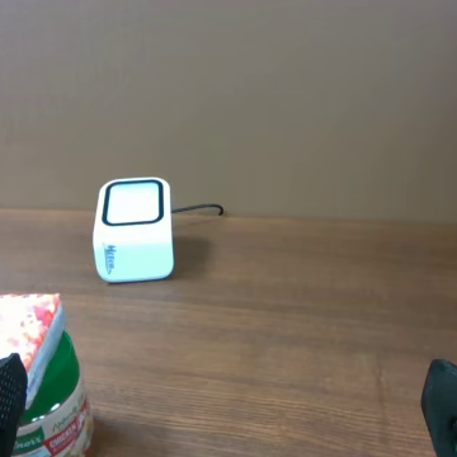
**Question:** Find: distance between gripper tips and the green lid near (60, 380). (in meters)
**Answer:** The fingertips are 0.189 m from the green lid near (60, 380).

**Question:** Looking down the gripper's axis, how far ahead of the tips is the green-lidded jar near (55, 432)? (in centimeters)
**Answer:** Still 9.9 cm.

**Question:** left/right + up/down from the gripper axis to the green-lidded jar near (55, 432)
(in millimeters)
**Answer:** Aligning the claw with the green-lidded jar near (55, 432) in the tool frame takes 102 mm to the left and 142 mm down.

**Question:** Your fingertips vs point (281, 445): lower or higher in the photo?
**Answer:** The fingertips are higher in the photo.

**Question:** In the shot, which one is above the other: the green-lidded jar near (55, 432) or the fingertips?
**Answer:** The fingertips appear above the green-lidded jar near (55, 432) in the shot.

